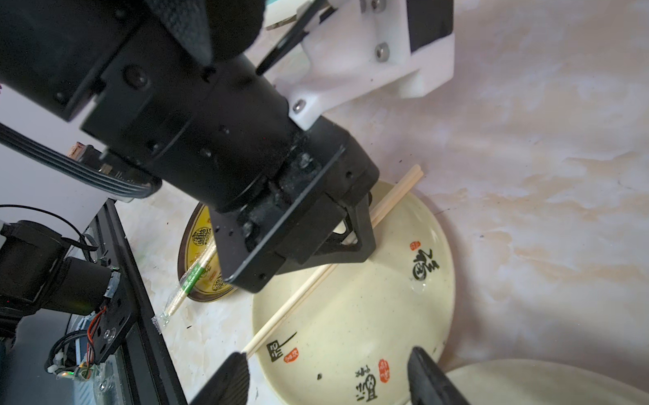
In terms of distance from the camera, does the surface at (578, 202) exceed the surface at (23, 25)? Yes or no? Yes
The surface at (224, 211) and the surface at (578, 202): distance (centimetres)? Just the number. 18.2
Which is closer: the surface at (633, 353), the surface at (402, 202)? surface at (633, 353)
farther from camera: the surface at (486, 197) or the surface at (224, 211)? surface at (486, 197)
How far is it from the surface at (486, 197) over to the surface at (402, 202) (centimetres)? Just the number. 5.2
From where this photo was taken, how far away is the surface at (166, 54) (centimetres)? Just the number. 8.2
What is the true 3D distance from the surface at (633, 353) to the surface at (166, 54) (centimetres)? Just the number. 20.5
